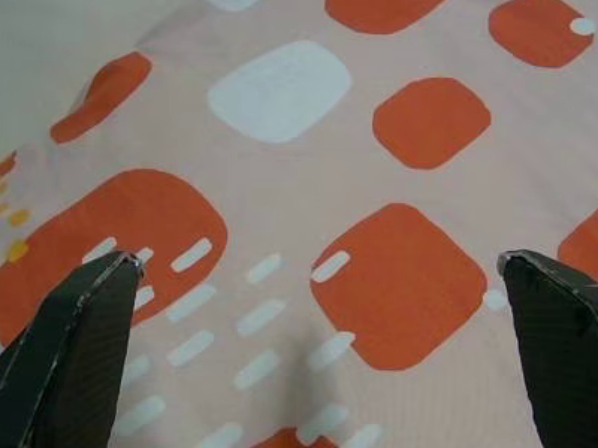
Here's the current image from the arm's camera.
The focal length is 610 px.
Checking: how far is pixel (570, 11) from my camera right now?
A) 284 millimeters
B) 156 millimeters
A)
What's the depth of pixel (33, 51) in this frame?
A) 498 millimeters
B) 974 millimeters
A)
quick check: pixel (163, 321) or pixel (106, 402) closer to cam?
A) pixel (106, 402)
B) pixel (163, 321)
A)
